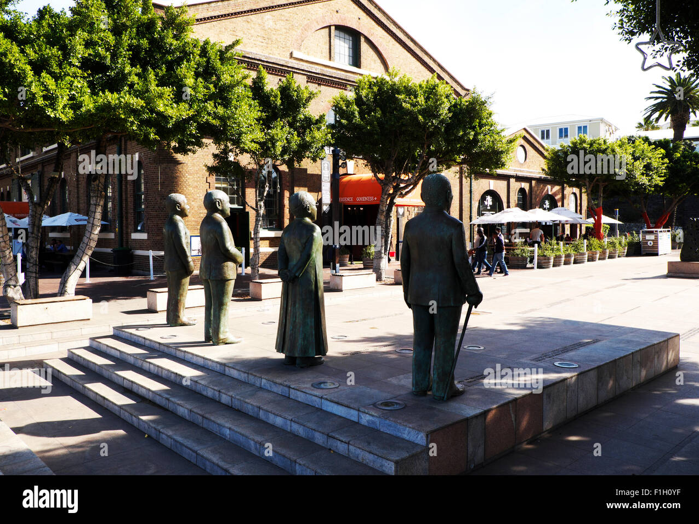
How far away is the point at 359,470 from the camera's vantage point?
12.5 feet

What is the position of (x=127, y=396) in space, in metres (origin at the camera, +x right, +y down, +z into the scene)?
(-2.62, 1.59, 6.13)

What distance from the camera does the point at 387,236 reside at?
17480mm

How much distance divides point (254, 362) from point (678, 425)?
14.7 feet

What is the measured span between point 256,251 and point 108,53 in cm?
635

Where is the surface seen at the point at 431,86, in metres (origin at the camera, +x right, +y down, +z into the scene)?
(2.58, -5.49, 16.22)

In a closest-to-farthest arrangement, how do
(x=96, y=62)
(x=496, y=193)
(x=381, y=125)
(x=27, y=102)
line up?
(x=27, y=102)
(x=96, y=62)
(x=381, y=125)
(x=496, y=193)

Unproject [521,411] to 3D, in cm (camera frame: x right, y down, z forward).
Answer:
(153, 133, 460)

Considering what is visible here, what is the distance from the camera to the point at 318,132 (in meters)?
15.1

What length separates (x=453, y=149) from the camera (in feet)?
56.3

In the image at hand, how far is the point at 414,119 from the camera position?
1590cm

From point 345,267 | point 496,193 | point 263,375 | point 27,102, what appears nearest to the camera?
point 263,375

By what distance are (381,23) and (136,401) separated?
77.1 feet

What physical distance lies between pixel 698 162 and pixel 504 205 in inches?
603

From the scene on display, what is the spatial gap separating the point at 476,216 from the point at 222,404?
2652cm

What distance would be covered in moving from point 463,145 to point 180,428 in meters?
14.1

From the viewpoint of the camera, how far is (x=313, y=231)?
19.1 ft

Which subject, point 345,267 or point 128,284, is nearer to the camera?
point 128,284

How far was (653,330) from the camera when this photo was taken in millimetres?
7574

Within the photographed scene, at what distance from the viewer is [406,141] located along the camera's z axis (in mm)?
16399

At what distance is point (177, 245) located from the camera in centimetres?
824

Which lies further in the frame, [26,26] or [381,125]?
[381,125]
